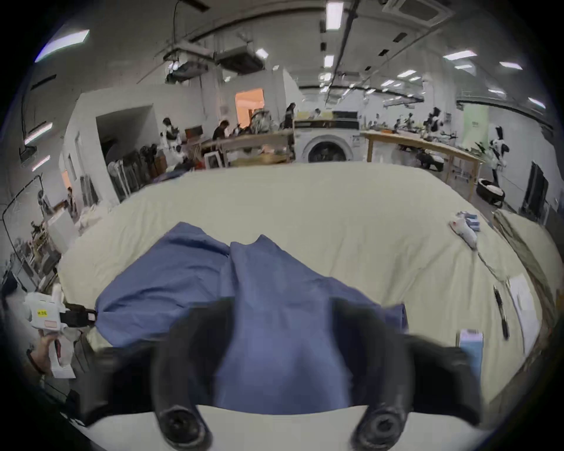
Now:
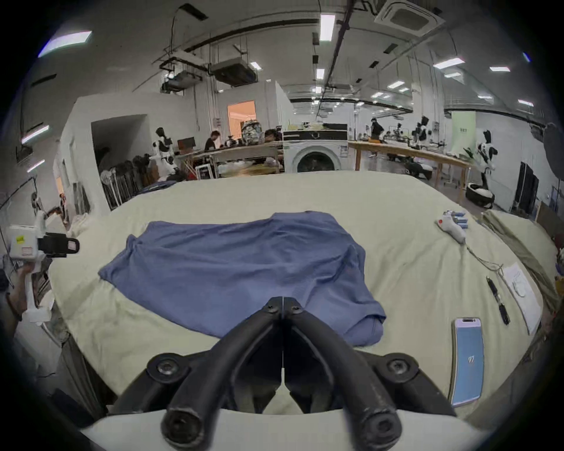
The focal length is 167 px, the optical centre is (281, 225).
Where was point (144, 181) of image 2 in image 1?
[153, 170]
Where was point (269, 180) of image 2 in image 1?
[281, 172]
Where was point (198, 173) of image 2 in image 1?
[207, 162]
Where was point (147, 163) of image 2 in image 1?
[154, 152]
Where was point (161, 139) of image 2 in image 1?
[168, 129]
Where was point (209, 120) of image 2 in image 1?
[216, 109]
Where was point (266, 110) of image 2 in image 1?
[274, 98]
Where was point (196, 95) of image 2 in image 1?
[202, 84]
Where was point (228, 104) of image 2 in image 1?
[236, 92]
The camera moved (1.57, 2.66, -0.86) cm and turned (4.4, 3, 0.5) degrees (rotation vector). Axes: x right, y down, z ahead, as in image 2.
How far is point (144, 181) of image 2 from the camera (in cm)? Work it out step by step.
Same point in image 1: (153, 170)
Lens distortion: too large to triangulate
Depth by eye ~ 360.0 cm
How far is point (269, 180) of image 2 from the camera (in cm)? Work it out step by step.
Same point in image 1: (281, 172)
Lens distortion: small
Without the rotation = (281, 172) rotated by (-4.4, -3, -0.5) degrees = (272, 186)
Shift in y = 186 - 180 = 6 px, too small to triangulate
Depth by eye ~ 88.1 cm
